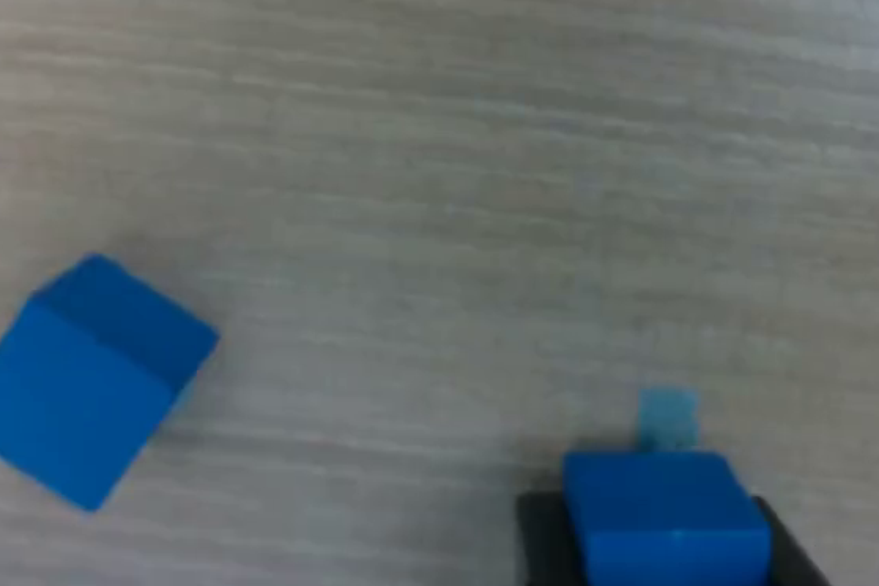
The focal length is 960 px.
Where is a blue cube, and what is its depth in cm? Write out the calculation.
Position in the image: (96, 359)
Opposite edges: (22, 469), (146, 286)
Apparent size = sqrt((146 - 22)**2 + (469 - 286)**2) = 221 px
True size ~ 3.4 cm
Distance = focal length * true size / apparent size = 960 * 3.4 / 221 = 14.8 cm
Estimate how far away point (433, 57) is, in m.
0.154
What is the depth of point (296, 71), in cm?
15.5
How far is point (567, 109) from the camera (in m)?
0.156
